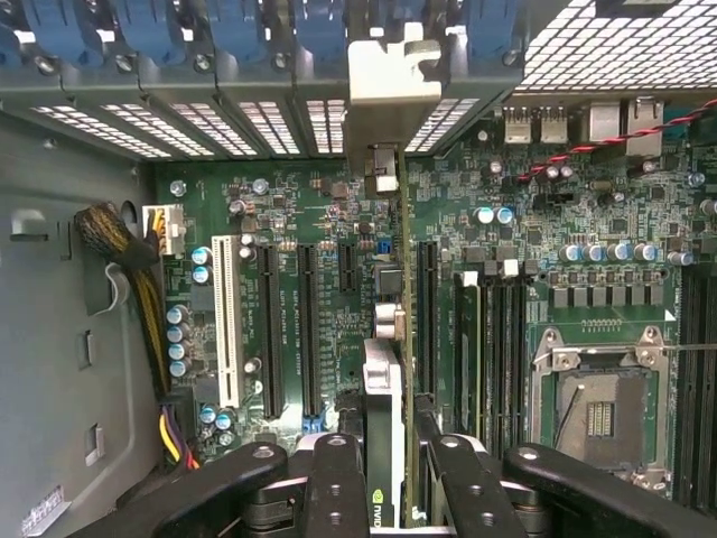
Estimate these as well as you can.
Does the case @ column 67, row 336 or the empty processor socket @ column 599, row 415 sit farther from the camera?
Looks like the empty processor socket.
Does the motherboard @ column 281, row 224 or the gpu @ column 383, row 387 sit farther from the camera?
Looks like the motherboard.
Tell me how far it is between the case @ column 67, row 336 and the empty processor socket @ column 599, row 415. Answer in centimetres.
I'd say 25.7 cm.
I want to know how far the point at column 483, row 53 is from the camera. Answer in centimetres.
Approximately 11.3 cm.
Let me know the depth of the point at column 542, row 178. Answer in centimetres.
Close to 22.5 cm.
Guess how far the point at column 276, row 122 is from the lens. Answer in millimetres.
The point at column 276, row 122 sits about 154 mm away.
